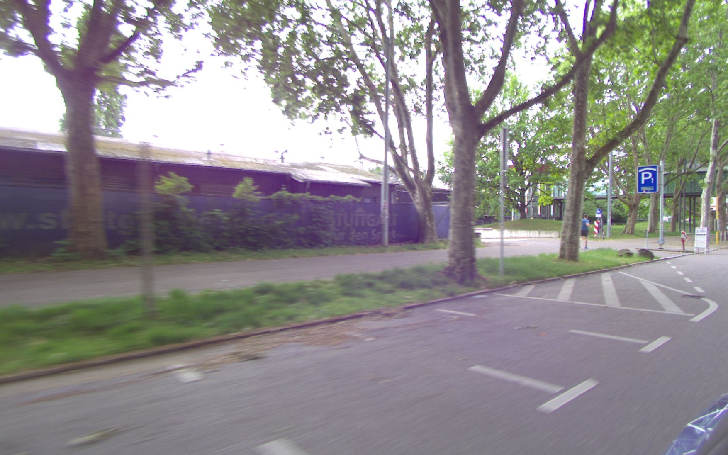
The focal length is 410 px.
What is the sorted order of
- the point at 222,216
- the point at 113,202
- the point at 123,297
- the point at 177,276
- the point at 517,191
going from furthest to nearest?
the point at 517,191, the point at 222,216, the point at 113,202, the point at 177,276, the point at 123,297

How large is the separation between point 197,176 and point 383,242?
9160 millimetres

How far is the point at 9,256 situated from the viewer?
1083 centimetres

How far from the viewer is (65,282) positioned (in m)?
8.67

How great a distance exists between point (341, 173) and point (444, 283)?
16.0m

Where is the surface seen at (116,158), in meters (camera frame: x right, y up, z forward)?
(-9.99, 2.69, 16.78)

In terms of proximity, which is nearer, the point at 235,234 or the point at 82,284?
the point at 82,284

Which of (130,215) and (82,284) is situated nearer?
(82,284)

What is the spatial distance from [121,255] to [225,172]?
362 inches

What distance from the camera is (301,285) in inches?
356

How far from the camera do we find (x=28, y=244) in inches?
457

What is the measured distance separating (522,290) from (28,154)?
1766cm

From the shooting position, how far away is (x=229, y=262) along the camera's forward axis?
40.5 ft

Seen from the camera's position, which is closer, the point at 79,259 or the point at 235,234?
the point at 79,259

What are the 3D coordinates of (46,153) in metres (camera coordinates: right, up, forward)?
(-11.73, 2.62, 15.35)

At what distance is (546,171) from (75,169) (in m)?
38.4

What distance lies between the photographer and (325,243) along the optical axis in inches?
682

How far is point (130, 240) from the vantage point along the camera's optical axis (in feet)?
43.0

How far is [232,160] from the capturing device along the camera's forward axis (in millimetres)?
21645

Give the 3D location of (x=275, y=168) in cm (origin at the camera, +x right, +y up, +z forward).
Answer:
(-472, 305, 2206)

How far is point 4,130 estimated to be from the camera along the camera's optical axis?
17.5 metres

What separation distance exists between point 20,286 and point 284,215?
29.9 ft

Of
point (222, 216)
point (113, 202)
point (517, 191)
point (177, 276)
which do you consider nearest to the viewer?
point (177, 276)
